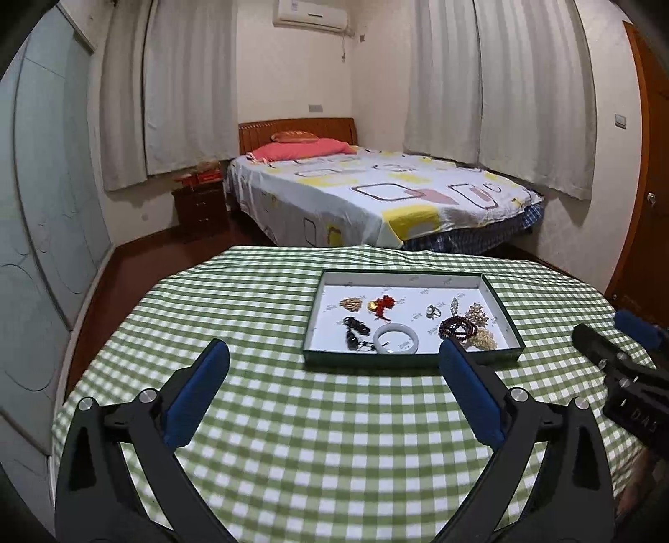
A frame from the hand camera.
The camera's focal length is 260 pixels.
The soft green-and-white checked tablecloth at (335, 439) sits 24.6 cm from the camera.
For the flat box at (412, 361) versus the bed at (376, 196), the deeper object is the bed.
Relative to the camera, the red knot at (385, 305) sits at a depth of 44.8 cm.
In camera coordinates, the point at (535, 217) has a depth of 118.5 cm.
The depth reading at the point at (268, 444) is 23.7 cm.
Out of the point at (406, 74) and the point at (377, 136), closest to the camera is the point at (406, 74).
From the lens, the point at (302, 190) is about 102.6 cm away.
